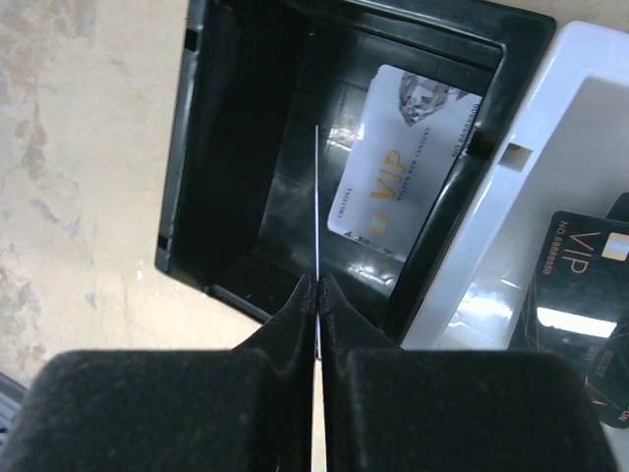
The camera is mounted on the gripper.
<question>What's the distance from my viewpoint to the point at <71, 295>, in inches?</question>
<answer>It's about 15.0 in away.</answer>
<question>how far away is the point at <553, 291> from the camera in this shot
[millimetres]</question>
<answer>Approximately 176 mm.</answer>
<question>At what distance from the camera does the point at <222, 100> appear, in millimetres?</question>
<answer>162 mm or so.</answer>
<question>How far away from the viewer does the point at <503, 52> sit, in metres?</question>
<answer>About 0.103 m.</answer>
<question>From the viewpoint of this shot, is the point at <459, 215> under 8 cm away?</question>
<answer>No.</answer>
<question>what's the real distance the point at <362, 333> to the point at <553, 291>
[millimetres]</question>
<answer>It's about 131 mm.</answer>
